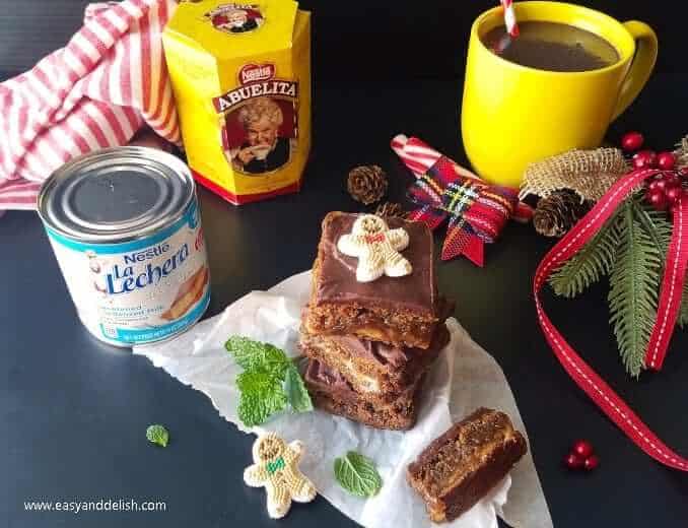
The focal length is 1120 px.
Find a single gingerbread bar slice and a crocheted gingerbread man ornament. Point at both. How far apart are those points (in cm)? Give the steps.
Single gingerbread bar slice: at (373, 361), depth ~ 49.4 cm
Crocheted gingerbread man ornament: at (279, 473), depth ~ 48.4 cm
Gap across the image ~ 6.3 cm
Depth gap = 49.4 - 48.4 = 1.0 cm
Total distance = sqrt(gap across the image**2 + depth gap**2) = sqrt(6.3**2 + 1.0**2) = 6.4 cm
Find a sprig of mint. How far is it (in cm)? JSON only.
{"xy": [266, 381], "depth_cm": 51.2}
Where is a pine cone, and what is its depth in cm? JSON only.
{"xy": [558, 212], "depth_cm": 58.7}
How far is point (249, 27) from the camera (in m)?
0.564
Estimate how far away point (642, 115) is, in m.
0.679
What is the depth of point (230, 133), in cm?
57.7
